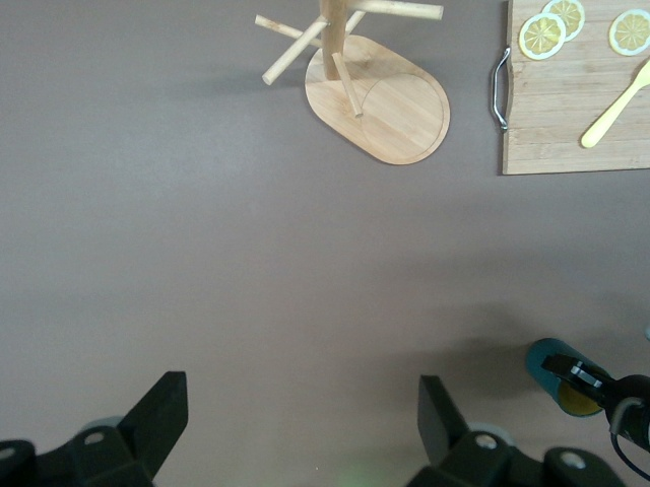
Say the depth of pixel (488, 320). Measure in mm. 630 millimeters
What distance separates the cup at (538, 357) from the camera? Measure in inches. 23.9 inches
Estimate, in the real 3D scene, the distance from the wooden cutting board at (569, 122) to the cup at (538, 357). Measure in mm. 354 millimeters
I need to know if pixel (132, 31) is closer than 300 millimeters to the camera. no
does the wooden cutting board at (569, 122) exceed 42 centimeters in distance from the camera yes
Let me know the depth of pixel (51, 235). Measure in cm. 60.7 centimeters
